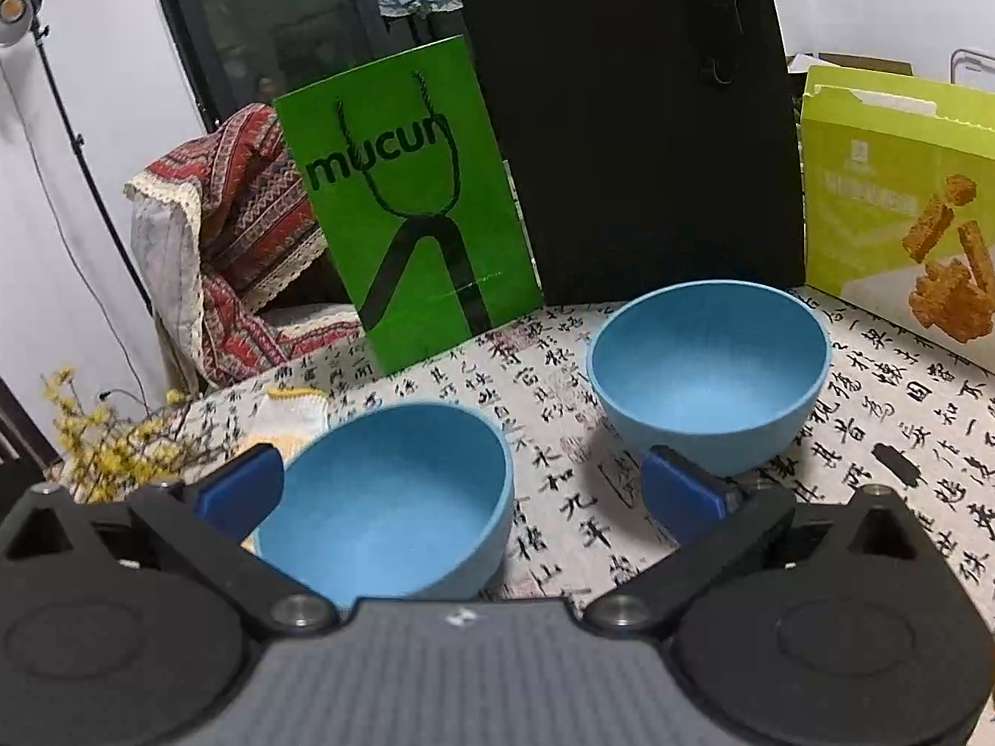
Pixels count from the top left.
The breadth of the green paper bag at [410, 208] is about 6.7 in.
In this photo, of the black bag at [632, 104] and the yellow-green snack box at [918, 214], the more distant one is the black bag.
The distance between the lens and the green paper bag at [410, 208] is 18.3 in.
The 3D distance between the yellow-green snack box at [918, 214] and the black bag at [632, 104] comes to 9.6 in.
